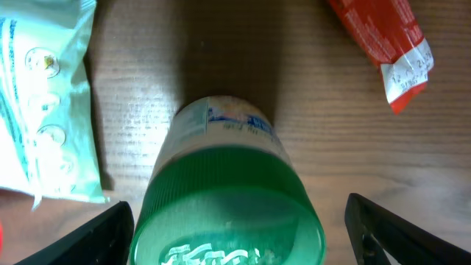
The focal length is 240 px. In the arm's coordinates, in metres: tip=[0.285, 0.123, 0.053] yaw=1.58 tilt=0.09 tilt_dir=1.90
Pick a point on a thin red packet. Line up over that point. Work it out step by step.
Thin red packet: at (378, 20)
Spot straight below the gripper: (232, 219)
Gap right in the image ≈ 0.075 m
Gap up in the image ≈ 0.074 m
Image right, in the arm's axes = (cos(yaw), sin(yaw)) = (cos(1.58), sin(1.58)) = (-0.009, 1.000)
Image up, in the arm's axes = (-sin(yaw), cos(yaw)) = (-1.000, -0.009)
Move = gap right × image right + gap up × image up = 0.075 × (-0.009, 1.000) + 0.074 × (-1.000, -0.009) = (-0.075, 0.074) m
New position = tip + move = (0.285, 0.123) + (-0.075, 0.074) = (0.210, 0.197) m
Length of the move = √((-0.075)² + 0.074²) = 0.105 m
Lined up already (within 0.02 m)? 0.105 ≥ 0.02, so no
